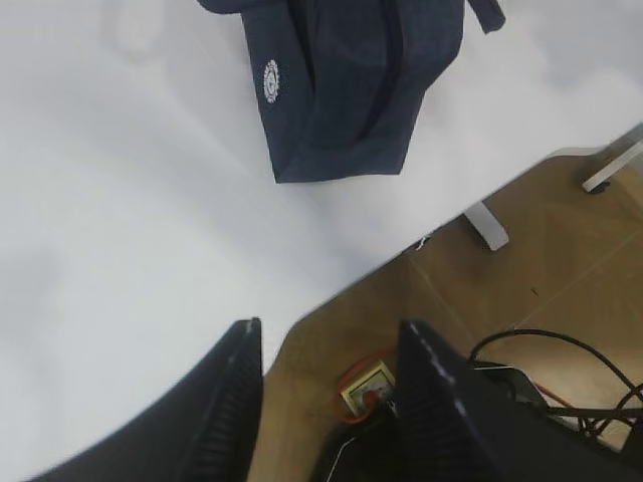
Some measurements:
Input: Distance from camera to the spot at (32, 410): does it exceed 20 cm?
Output: Yes.
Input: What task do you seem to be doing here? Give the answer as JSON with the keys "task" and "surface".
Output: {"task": "handling a dark fabric item", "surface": "white table"}
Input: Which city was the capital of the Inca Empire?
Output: The capital of the Inca Empire was Cusco.
Input: which of the small box at (366, 387) and the spot at (203, 224) does the camera see from farther away
Tell me briefly.
Output: the small box at (366, 387)
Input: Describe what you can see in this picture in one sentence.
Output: A dark navy fabric item with a round white emblem lies on a white table, with a brown floor, some cables and a small yellowish object visible beyond the table's edge, and two dark gripper fingers at the bottom.
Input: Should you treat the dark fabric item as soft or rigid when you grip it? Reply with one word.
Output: Soft
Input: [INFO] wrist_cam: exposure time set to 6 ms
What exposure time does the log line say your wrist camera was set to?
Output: 6 ms
